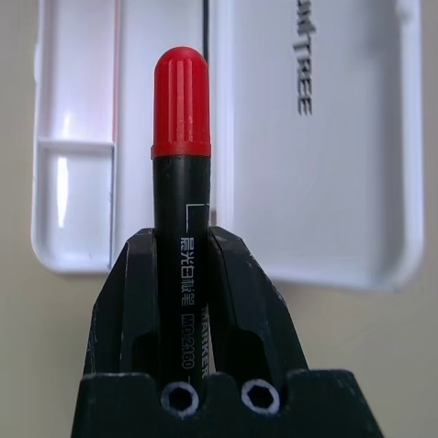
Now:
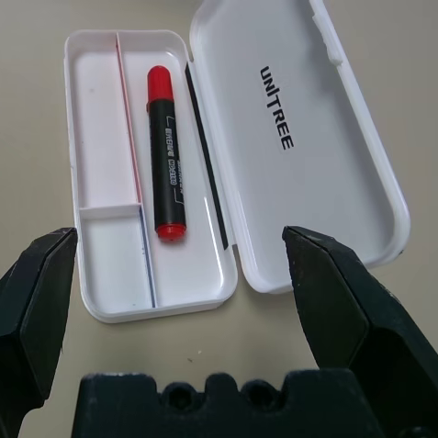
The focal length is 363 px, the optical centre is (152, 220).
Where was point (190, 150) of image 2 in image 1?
hidden
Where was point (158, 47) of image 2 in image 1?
out of view
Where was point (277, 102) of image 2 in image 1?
[307, 47]
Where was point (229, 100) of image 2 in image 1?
[248, 25]
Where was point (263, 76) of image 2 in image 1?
[300, 4]
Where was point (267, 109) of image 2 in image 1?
[292, 52]
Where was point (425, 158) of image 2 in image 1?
out of view
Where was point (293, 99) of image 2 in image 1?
[329, 52]
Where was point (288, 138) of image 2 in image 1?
[308, 100]
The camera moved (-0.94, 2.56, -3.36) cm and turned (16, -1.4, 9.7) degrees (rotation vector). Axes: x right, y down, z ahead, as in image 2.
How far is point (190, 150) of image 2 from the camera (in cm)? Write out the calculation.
In image 1: hidden, so can't triangulate
Depth by eye: about 24.7 cm
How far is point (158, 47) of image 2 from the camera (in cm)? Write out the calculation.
In image 1: out of view, so can't triangulate
Depth by eye: about 28.1 cm
